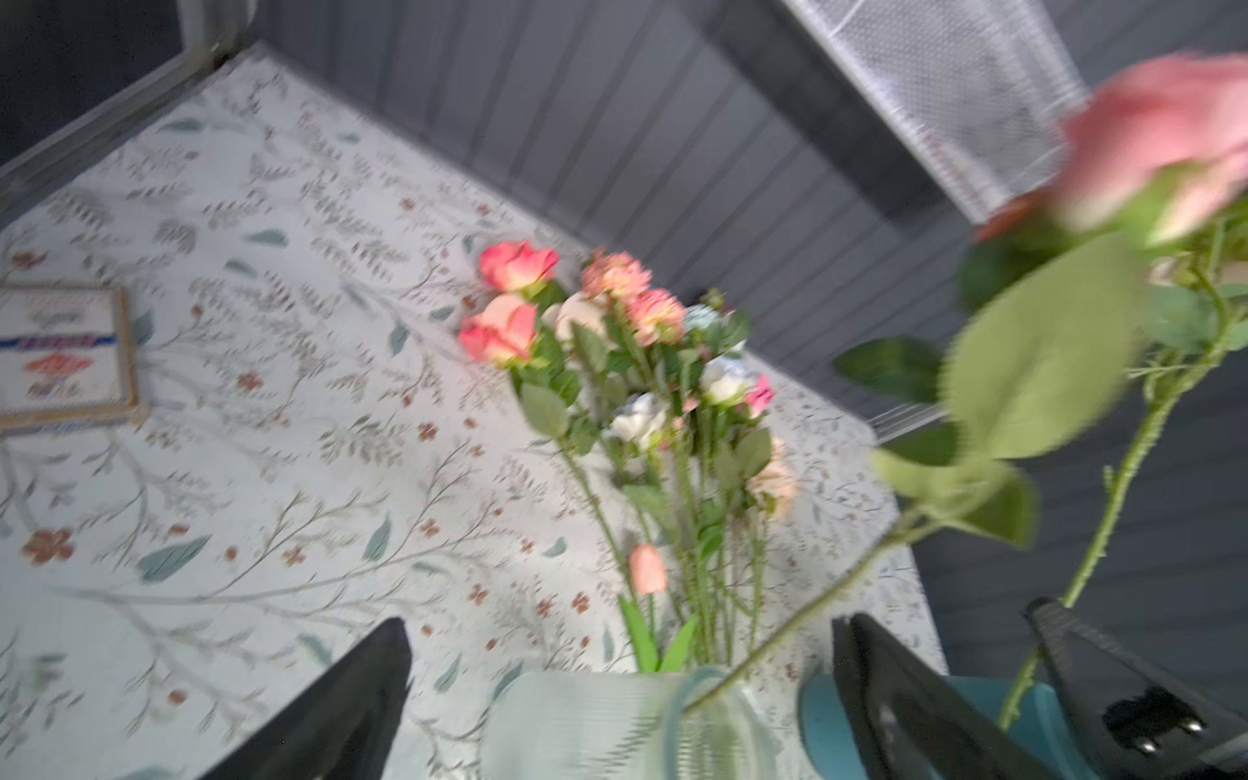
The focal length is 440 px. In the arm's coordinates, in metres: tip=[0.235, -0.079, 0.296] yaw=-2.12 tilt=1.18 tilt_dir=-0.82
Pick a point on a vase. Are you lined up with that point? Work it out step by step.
Vase: at (569, 724)
Spot straight below the gripper: (380, 707)
Offset right in the picture ≈ 0.083 m
Offset up in the picture ≈ -0.010 m
Picture right, in the arm's axes = (cos(yaw), sin(yaw)) = (cos(-2.12), sin(-2.12)) = (-0.522, -0.853)
Picture up, in the arm's axes = (-sin(yaw), cos(yaw)) = (0.853, -0.522)
Move = offset right × picture right + offset up × picture up = 0.083 × (-0.522, -0.853) + (-0.010) × (0.853, -0.522) = (-0.052, -0.066) m
Target = tip + move = (0.235, -0.079) + (-0.052, -0.066) = (0.183, -0.145) m
Distance to move = √((-0.052)² + (-0.066)²) = 0.084 m
Lined up (within 0.02 m)? 0.084 ≥ 0.02, so no
